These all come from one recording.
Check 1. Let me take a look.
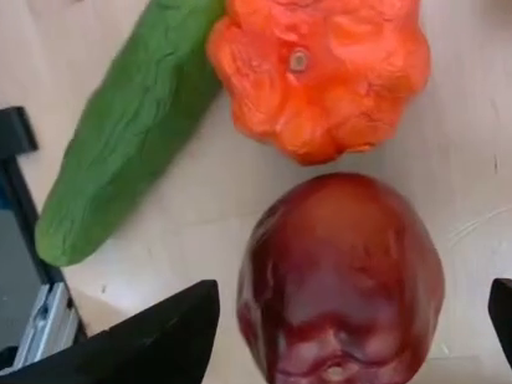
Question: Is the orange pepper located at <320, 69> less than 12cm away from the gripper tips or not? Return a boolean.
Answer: True

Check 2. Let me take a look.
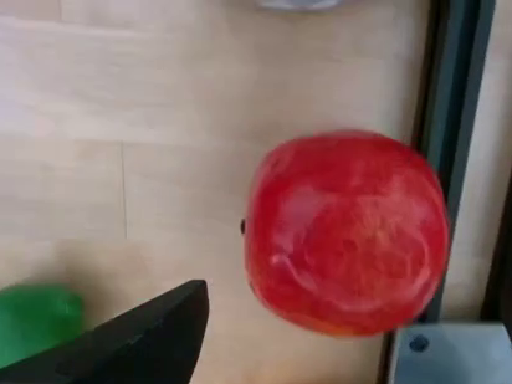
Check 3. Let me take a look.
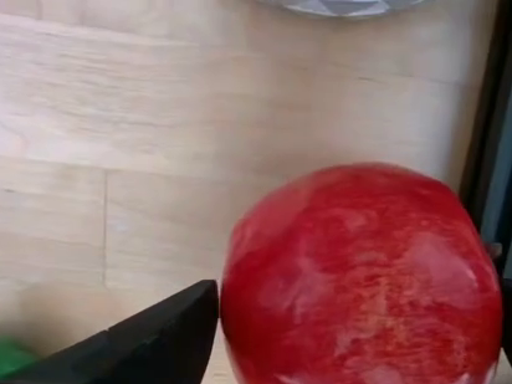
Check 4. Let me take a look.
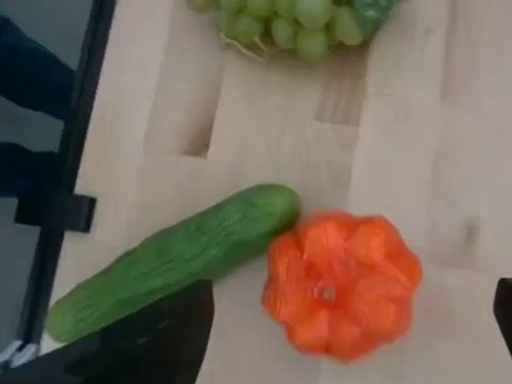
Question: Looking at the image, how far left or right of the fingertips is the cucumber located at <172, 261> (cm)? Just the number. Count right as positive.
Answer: -8.8

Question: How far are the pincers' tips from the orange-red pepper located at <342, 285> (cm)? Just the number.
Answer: 6.8

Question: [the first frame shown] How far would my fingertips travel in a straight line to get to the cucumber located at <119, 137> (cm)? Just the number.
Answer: 12.7

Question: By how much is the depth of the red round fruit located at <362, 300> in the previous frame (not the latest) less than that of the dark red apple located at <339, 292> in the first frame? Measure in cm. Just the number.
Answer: 2.6

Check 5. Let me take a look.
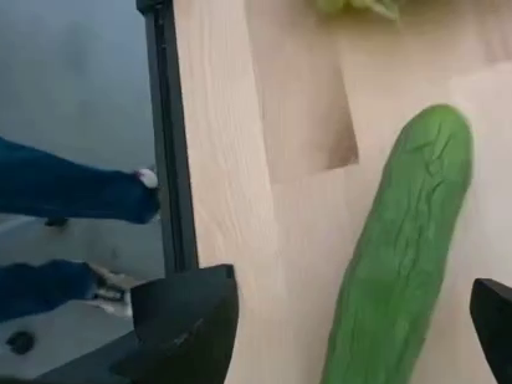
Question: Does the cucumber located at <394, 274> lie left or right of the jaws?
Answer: right

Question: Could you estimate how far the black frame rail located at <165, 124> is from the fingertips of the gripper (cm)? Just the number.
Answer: 17.3

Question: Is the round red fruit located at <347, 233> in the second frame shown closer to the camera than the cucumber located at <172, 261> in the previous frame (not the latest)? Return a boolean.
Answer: True

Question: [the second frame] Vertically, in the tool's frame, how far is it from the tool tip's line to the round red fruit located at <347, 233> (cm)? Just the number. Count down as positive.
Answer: -1.1

